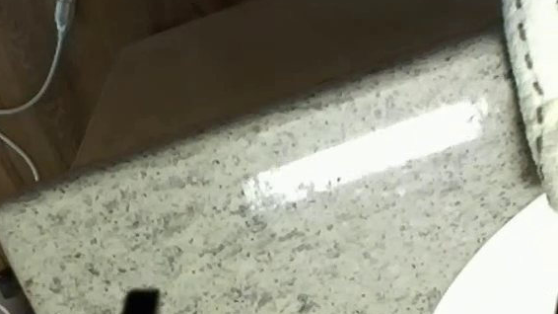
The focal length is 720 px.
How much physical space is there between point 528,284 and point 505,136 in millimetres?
118

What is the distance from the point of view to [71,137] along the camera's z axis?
1253 mm

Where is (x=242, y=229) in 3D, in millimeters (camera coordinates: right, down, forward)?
(-24, 47, 463)

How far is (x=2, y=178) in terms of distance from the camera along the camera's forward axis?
49.73 inches

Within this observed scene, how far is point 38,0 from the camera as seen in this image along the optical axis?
46.51 inches

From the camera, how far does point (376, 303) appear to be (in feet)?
1.632

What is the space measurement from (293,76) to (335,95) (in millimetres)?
66

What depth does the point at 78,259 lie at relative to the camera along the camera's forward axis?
17.74 inches

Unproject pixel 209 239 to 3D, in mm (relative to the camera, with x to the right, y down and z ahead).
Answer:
(-45, 53, 461)

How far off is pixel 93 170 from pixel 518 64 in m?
0.261

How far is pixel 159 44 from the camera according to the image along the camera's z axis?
1.010 metres

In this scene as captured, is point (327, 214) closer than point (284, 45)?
Yes

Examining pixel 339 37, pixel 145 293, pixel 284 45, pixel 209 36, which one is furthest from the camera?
pixel 209 36

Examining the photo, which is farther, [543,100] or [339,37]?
[339,37]

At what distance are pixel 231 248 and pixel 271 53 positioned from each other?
22.1cm

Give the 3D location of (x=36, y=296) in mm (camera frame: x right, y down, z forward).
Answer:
(-158, 91, 454)

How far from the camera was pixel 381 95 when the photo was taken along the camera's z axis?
0.449 metres

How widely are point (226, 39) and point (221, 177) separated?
39.6 cm

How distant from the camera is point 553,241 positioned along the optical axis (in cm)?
50.8

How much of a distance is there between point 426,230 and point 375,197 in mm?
44

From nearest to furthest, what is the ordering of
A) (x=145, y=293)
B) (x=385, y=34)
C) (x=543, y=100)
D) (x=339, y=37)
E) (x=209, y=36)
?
(x=145, y=293) → (x=543, y=100) → (x=385, y=34) → (x=339, y=37) → (x=209, y=36)

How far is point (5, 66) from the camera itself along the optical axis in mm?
1207

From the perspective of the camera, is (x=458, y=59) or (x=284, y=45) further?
(x=284, y=45)
